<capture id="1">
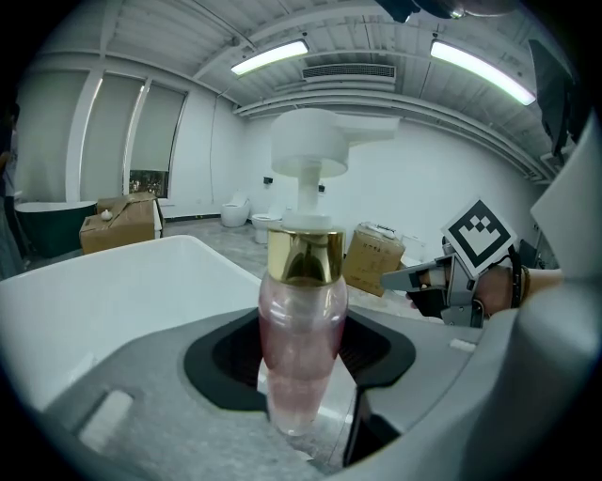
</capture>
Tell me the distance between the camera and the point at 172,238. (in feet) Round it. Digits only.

2

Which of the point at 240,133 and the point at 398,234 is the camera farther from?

point at 240,133

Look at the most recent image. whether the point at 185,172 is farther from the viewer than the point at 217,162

no

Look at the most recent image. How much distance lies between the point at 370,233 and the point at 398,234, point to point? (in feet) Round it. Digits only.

3

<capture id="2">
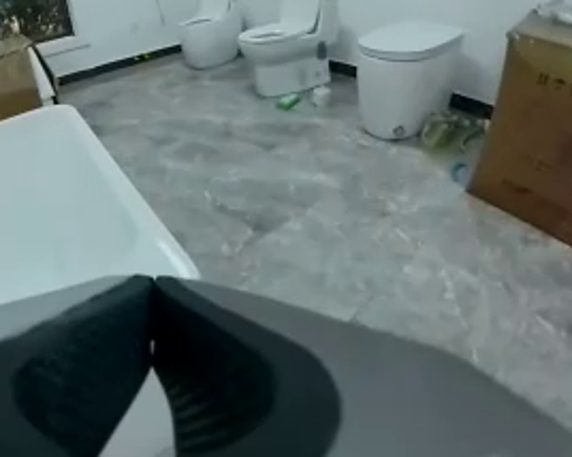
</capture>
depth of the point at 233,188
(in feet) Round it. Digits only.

5

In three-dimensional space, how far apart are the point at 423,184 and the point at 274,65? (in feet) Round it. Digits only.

4

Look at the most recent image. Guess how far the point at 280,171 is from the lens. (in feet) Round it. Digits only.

5

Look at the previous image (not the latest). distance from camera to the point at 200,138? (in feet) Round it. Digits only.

7

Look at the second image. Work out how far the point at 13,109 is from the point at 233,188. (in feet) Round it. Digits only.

4

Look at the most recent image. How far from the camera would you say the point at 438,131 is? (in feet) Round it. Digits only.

5

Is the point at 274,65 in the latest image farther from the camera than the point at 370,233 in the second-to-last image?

yes

